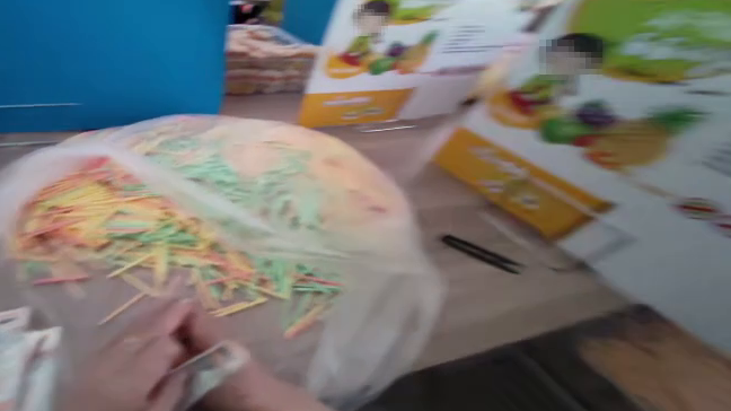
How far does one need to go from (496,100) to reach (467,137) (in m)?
0.09

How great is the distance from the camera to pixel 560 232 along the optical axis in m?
0.69

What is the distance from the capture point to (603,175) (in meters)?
0.61

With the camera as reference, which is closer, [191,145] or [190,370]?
[190,370]

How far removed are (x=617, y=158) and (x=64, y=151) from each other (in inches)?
28.58

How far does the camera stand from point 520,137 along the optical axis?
2.175 ft

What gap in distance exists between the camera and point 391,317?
1.443 ft

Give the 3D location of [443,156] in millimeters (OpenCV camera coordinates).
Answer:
(135, -128, 767)

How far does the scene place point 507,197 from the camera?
28.23 inches

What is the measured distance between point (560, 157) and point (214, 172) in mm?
490

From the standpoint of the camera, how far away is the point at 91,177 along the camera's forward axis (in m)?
0.38

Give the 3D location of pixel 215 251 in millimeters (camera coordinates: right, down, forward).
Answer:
(-180, 80, 420)

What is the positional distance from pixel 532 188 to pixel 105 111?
73.6 centimetres

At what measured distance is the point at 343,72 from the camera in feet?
2.23

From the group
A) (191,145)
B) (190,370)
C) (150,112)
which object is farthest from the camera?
(150,112)

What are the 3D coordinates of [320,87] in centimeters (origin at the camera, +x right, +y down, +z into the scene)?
(-8.0, -30.6, 68.7)

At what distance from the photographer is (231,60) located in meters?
0.72

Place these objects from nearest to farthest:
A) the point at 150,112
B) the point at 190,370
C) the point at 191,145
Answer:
the point at 190,370 → the point at 191,145 → the point at 150,112

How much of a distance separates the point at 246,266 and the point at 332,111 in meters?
0.51

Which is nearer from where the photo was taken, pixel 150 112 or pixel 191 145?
pixel 191 145

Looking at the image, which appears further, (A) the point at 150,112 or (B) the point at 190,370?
(A) the point at 150,112

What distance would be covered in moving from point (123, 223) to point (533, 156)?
614 millimetres

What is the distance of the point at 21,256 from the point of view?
31.5 cm
